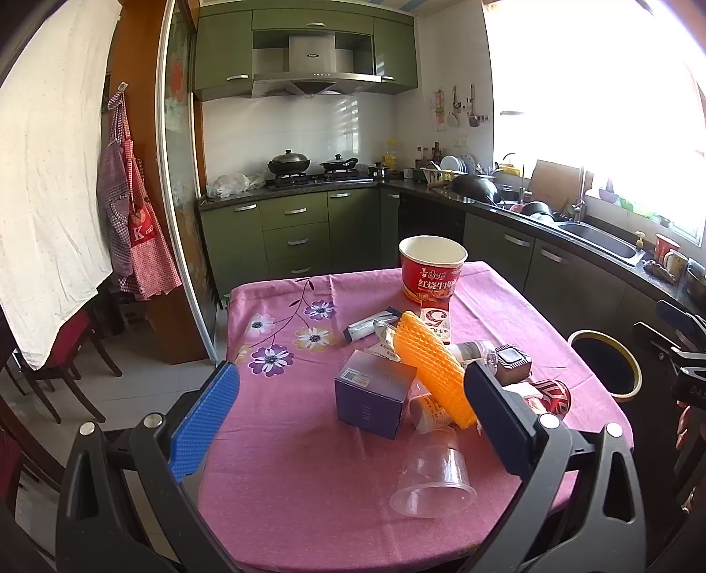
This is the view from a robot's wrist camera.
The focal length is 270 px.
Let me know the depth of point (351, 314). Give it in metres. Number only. 0.510
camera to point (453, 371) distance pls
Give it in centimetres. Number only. 24.0
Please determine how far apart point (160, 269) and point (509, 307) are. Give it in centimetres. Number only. 133.4
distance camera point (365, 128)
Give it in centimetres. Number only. 210.8
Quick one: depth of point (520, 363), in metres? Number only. 0.321
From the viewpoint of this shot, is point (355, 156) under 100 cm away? No
